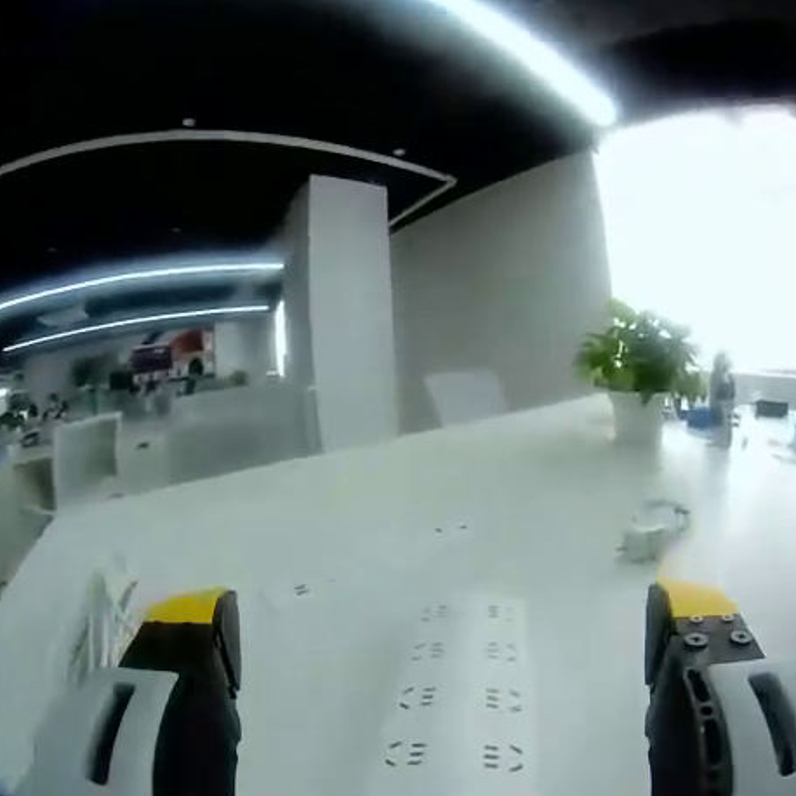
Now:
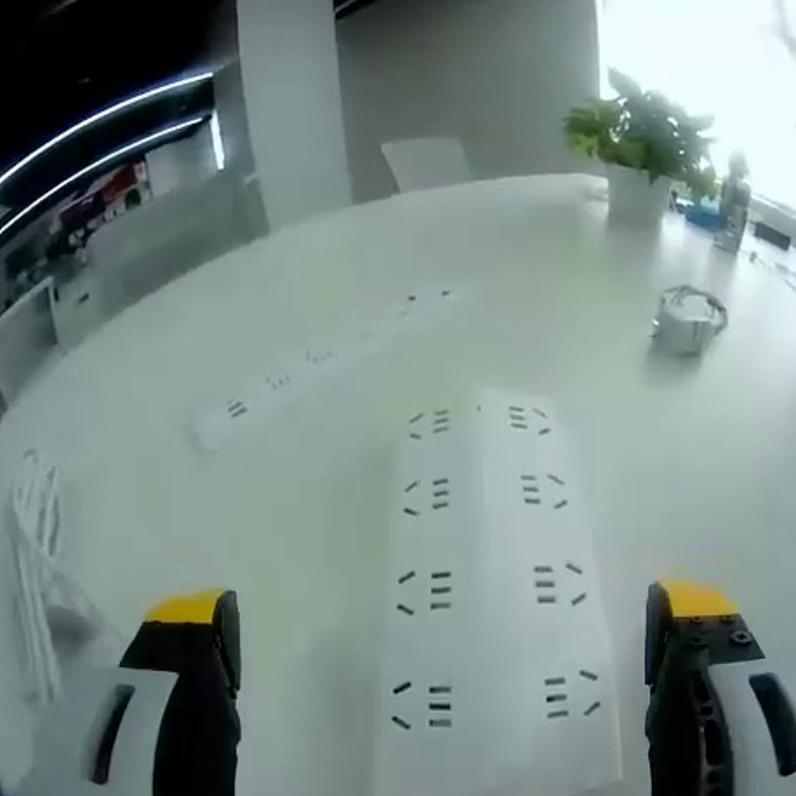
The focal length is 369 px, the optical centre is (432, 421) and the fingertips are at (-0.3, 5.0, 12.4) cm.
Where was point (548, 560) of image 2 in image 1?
[496, 687]
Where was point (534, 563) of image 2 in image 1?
[487, 687]
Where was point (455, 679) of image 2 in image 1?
[429, 740]
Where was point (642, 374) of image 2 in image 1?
[606, 581]
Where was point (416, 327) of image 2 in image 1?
[437, 550]
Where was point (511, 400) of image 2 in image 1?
[492, 600]
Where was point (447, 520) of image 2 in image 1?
[437, 663]
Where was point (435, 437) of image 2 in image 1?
[438, 619]
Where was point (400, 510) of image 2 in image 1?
[408, 658]
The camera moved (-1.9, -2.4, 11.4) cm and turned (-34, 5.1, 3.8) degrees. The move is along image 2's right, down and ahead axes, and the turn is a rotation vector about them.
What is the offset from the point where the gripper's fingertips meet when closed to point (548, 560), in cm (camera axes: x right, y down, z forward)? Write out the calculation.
In image 1: (496, 687)
Lens distortion: too large to triangulate
Depth by eye ~ 13.5 cm
Right of the camera ~ 4.6 cm
Down from the camera ~ 5.5 cm
Offset = (right, down, depth) - fingertips = (4.6, 5.5, 13.5) - (-0.3, 5.0, 12.4) = (4.9, 0.5, 1.1) cm
If I closed now, would that point be between the fingertips? maybe
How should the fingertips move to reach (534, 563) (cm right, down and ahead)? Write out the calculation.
In image 1: (487, 687)
Lens distortion: too large to triangulate
Depth by eye ~ 13.4 cm
Right of the camera ~ 4.0 cm
Down from the camera ~ 5.6 cm
Offset = (right, down, depth) - fingertips = (4.0, 5.6, 13.4) - (-0.3, 5.0, 12.4) = (4.3, 0.6, 1.0) cm
If I closed now, would that point be between the fingertips? maybe
